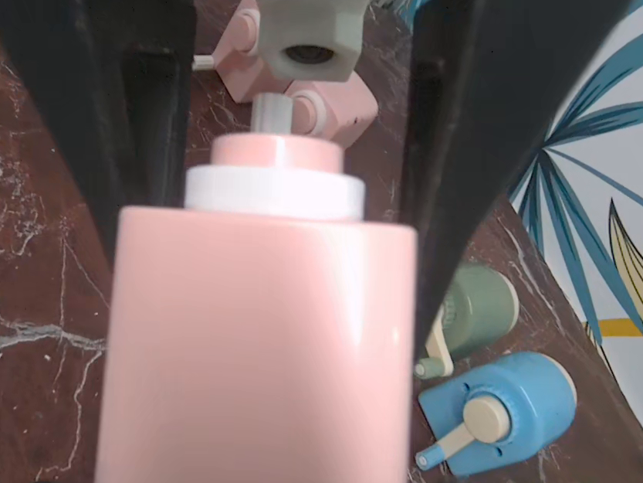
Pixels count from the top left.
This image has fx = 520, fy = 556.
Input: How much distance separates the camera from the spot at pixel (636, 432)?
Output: 57.4 cm
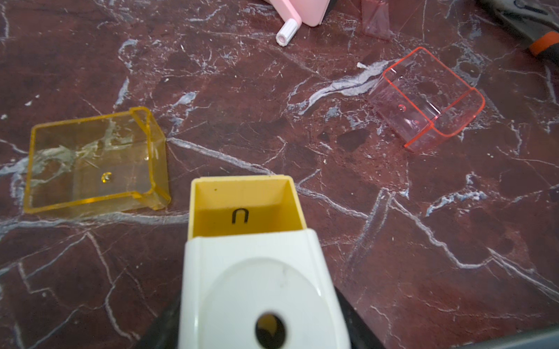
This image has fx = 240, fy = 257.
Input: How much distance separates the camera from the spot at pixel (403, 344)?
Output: 15.3 cm
